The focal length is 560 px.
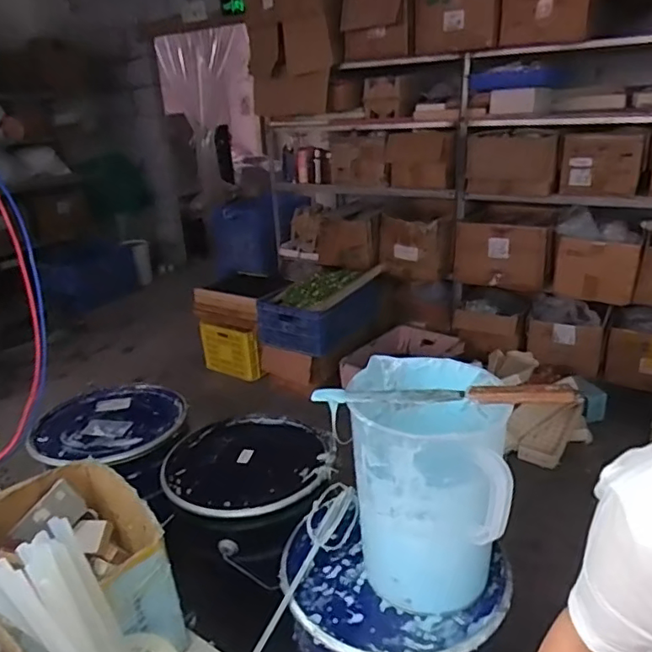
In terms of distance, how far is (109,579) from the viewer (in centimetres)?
63.7

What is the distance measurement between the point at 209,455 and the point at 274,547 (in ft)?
0.672

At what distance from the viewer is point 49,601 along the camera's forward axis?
560mm

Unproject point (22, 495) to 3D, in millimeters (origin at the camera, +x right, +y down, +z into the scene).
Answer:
(-420, 235, 781)

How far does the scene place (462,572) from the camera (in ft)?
2.255

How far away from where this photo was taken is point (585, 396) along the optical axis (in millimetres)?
2580

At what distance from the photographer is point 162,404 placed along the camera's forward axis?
1205 millimetres

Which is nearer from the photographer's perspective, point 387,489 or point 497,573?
point 387,489

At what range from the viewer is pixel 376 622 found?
683 millimetres

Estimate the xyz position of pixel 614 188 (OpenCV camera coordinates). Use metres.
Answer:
(1.291, -0.616, 2.524)

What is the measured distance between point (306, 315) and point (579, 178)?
1.408 meters

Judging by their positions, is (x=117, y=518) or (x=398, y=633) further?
(x=117, y=518)

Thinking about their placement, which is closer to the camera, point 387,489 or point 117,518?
point 387,489

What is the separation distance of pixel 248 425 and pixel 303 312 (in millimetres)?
1606

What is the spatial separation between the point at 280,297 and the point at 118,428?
70.20 inches

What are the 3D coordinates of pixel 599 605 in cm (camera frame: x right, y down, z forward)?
(27.1, 27.6, 55.8)

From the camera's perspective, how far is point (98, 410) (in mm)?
1157

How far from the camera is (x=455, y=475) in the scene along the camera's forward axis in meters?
0.606

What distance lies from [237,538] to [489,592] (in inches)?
14.97

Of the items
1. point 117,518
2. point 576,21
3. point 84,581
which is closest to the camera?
point 84,581

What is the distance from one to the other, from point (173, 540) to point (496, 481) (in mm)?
783

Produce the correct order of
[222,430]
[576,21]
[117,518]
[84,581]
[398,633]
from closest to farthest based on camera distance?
[84,581], [398,633], [117,518], [222,430], [576,21]

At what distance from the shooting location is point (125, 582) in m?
0.648
